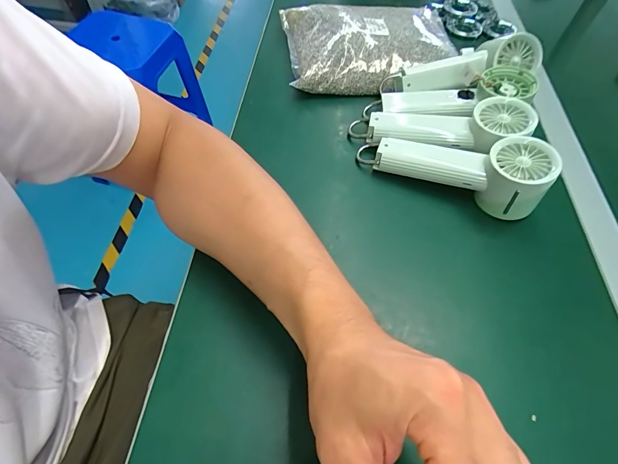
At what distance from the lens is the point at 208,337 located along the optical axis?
29.9 cm

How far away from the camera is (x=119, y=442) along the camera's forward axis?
14.74 inches

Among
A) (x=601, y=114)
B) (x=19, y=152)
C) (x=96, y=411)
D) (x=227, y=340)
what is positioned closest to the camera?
(x=19, y=152)

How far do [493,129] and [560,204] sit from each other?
10.3 centimetres

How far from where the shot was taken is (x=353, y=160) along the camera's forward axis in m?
0.425

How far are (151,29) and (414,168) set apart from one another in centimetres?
126.5

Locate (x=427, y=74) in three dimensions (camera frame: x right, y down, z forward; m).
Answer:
(0.152, -0.203, 0.465)

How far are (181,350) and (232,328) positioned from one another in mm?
44

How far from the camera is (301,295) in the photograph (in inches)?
8.89

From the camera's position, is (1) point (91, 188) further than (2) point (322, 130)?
Yes

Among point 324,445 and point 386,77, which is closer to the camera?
point 324,445

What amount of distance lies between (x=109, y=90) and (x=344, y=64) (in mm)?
312

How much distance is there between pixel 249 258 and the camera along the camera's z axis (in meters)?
0.261

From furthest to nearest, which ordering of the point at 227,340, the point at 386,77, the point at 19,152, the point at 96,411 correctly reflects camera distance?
the point at 386,77 > the point at 96,411 > the point at 227,340 > the point at 19,152

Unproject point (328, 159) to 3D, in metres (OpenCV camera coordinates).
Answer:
(0.024, -0.089, 0.438)

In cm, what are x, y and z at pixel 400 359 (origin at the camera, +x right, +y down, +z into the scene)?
(4.4, 6.2, 17.4)

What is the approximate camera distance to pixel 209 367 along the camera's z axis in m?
0.290

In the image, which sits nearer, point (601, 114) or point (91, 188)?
point (601, 114)

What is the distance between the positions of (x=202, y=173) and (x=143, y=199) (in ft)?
3.860

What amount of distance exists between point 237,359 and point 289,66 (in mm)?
396

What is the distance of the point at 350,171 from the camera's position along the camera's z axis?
42.2 cm

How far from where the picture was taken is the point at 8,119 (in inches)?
8.69

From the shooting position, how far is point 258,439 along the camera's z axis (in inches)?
10.49
